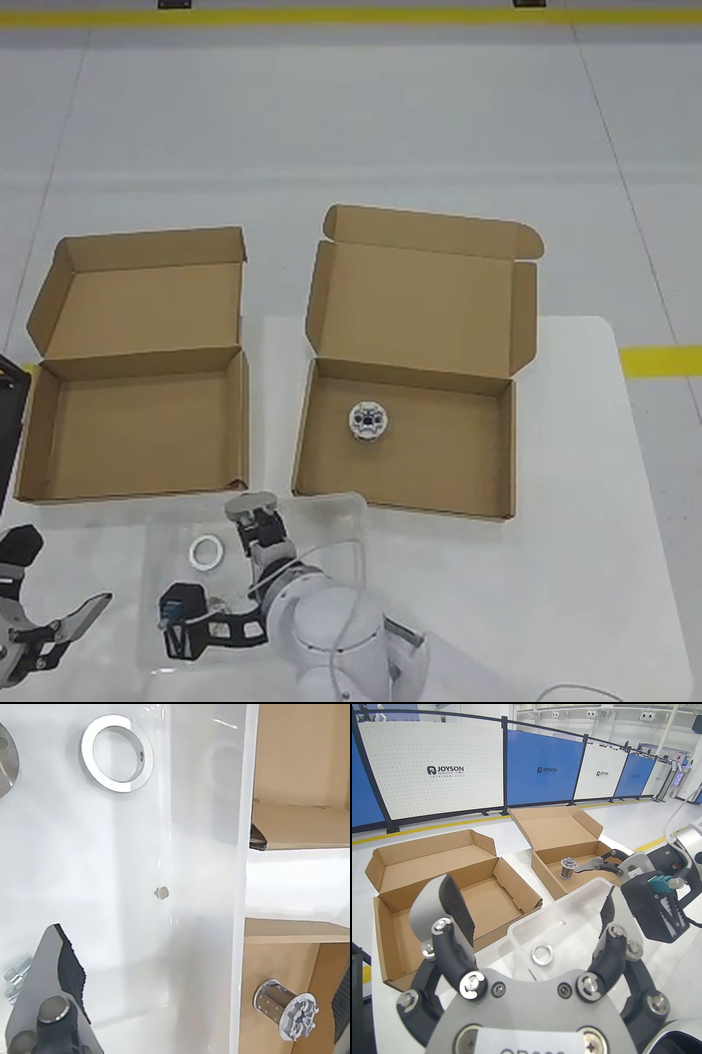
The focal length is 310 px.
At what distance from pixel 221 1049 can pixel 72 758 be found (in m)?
0.242

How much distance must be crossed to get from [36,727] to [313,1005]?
1.144 feet

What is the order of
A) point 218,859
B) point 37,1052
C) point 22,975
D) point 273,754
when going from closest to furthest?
1. point 37,1052
2. point 218,859
3. point 22,975
4. point 273,754

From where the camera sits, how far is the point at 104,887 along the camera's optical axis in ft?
0.854

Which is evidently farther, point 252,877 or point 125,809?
point 252,877

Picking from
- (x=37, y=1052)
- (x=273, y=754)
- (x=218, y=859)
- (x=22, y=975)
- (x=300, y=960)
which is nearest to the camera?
(x=37, y=1052)

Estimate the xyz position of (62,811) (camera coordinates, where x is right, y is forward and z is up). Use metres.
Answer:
(-0.082, 0.237, 0.046)

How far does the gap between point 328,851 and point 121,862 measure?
0.253m

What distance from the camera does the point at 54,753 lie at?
0.227 metres

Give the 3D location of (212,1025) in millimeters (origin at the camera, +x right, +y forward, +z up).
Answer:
(27, 232, -118)

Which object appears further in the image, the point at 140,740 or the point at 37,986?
the point at 140,740

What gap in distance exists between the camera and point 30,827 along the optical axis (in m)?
0.231

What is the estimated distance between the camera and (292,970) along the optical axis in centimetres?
36.6

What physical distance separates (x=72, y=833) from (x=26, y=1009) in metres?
0.173

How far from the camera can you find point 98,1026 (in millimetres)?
281

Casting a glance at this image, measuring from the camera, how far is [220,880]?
8.11 inches

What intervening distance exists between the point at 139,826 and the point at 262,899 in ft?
0.521

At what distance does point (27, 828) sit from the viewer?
231mm

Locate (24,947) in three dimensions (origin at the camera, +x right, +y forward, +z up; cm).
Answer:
(-11.3, 24.6, -5.4)

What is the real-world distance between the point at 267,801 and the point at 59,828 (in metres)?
0.192

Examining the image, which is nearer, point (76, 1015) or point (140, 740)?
point (76, 1015)

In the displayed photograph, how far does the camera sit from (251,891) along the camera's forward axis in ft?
1.059

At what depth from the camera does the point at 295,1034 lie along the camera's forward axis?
300mm
